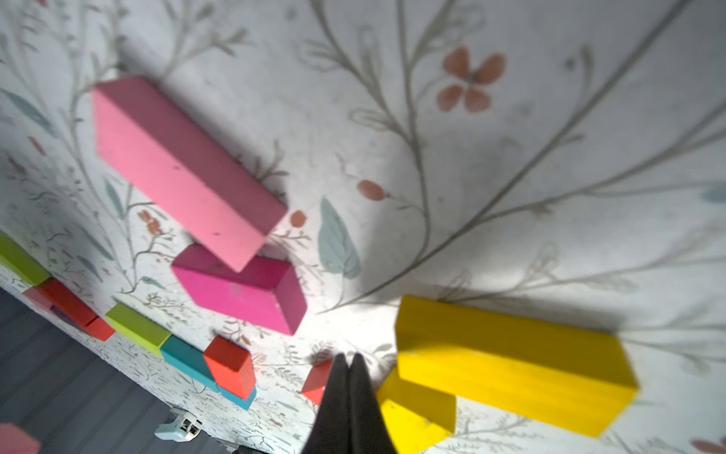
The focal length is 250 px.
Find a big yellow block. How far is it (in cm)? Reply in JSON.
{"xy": [550, 372], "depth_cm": 6.8}
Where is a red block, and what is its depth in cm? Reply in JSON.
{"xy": [314, 388], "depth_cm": 13.9}
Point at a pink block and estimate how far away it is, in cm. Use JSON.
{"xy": [157, 148], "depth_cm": 7.5}
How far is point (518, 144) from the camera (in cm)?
5.4
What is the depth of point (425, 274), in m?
0.084
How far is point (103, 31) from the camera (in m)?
0.077
